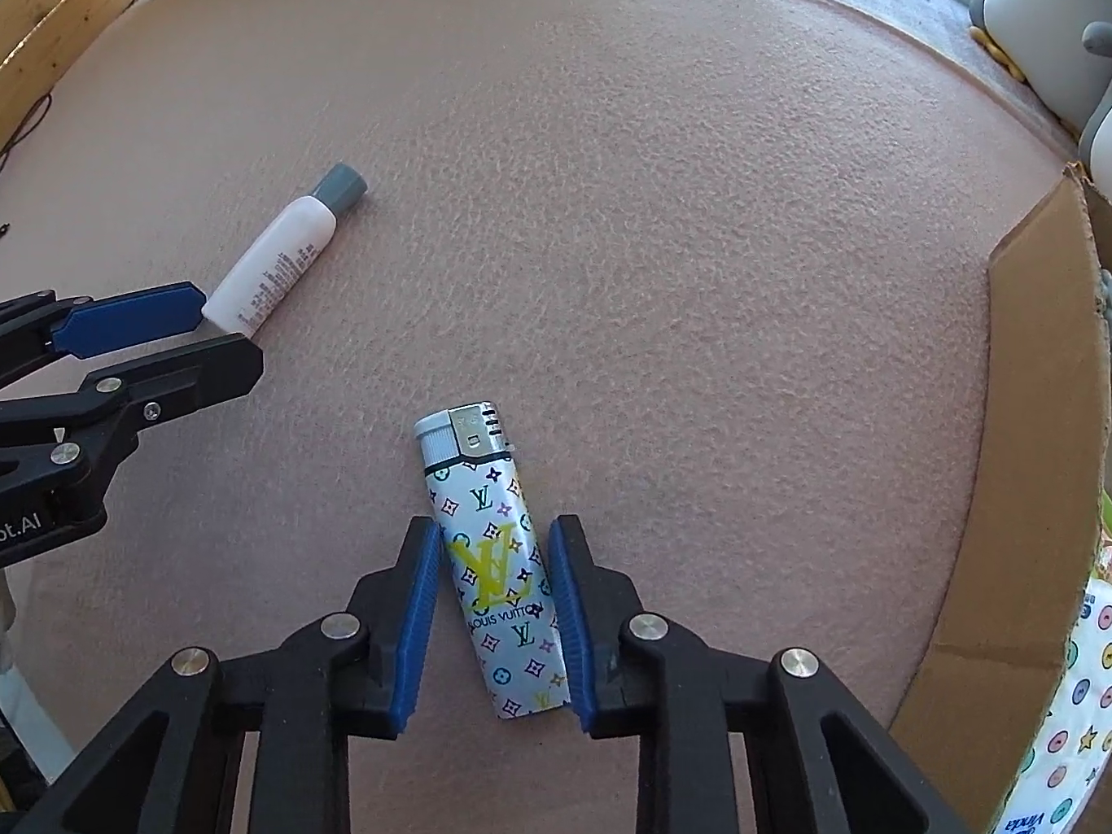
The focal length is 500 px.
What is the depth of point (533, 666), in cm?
11.0
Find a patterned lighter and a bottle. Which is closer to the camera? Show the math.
Patterned lighter: at (490, 561), depth ≈ 11.7 cm
Bottle: at (278, 268), depth ≈ 15.4 cm
Comparison: 11.7 < 15.4
Closer to the camera: patterned lighter
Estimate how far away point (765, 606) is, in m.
0.11
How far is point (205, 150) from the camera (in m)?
0.20
